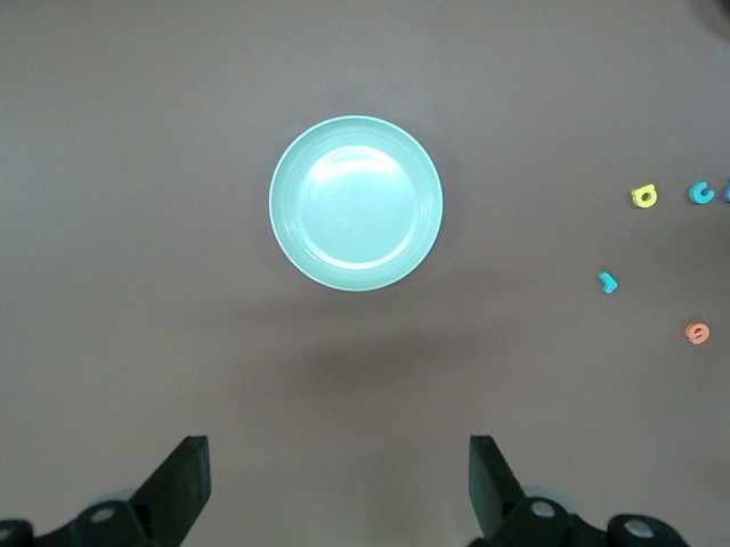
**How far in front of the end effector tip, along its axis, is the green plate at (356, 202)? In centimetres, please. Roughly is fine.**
37cm.

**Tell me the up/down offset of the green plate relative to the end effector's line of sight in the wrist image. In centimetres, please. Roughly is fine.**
12cm up.

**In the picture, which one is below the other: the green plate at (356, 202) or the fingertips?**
The fingertips.

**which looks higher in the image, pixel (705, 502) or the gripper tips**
The gripper tips.

